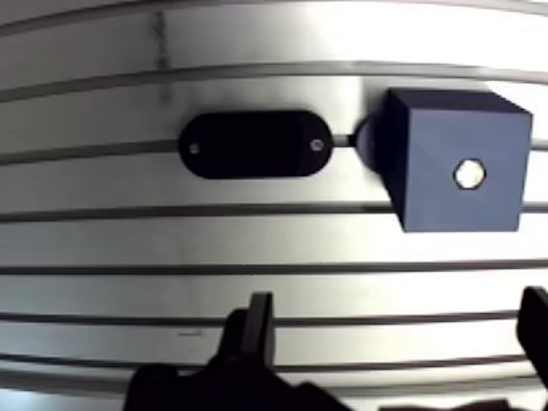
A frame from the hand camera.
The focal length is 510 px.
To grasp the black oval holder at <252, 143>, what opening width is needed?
Just about 4.5 cm.

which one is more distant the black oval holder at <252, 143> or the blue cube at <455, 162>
It's the black oval holder.

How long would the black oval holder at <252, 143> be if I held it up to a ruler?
10.4 cm, roughly.

